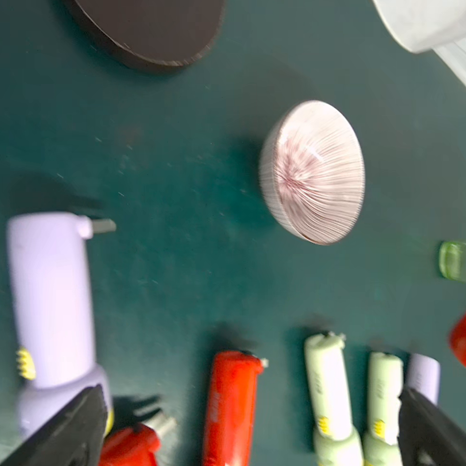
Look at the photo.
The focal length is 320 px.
- gripper has to go right for the lavender flashlight at (53, 296)? (yes/no)
- No
- Give the along-axis distance from the fingertip plane to the lavender flashlight at (53, 296). Report lengths in cm.
- 7.6 centimeters
